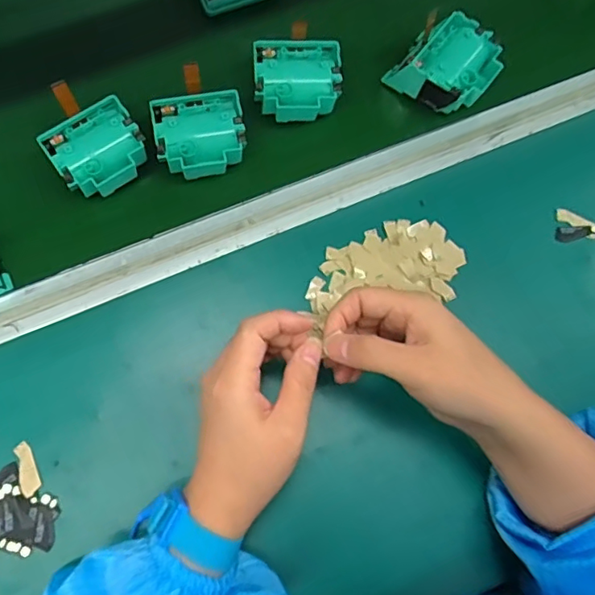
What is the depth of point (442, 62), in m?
0.461
